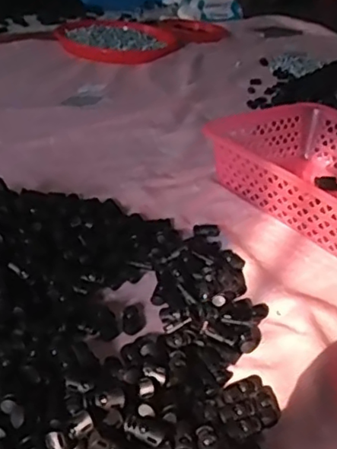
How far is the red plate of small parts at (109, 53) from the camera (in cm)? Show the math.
Edge pixels: (54, 36), (179, 46)
Physical span ≈ 26.2 cm
Span in the image = sqrt((179 - 54)^2 + (46 - 36)^2) = 125 px
Focal length ≈ 580 px
Depth = focal length * physical span / span in the image = 580 * 26.2 / 125 = 121.6 cm
